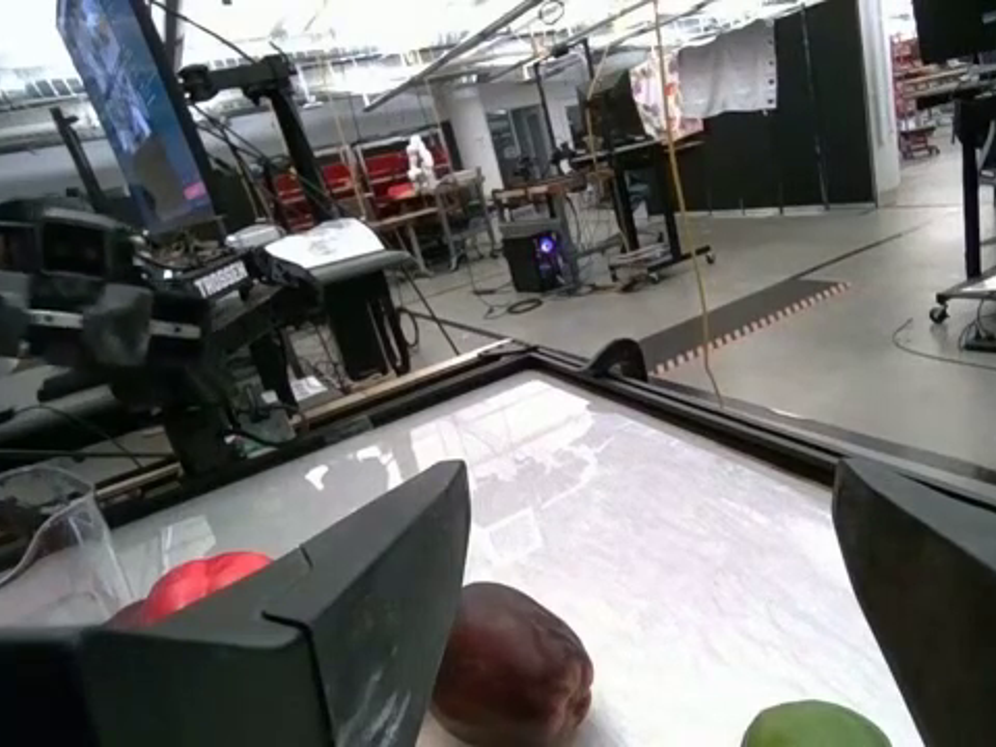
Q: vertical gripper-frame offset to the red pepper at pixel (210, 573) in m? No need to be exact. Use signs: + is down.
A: +0.17
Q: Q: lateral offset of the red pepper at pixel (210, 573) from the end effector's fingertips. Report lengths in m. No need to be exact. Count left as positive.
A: +0.22
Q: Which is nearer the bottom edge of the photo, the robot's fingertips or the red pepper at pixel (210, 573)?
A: the red pepper at pixel (210, 573)
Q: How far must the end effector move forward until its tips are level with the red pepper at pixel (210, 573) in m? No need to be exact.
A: 0.21
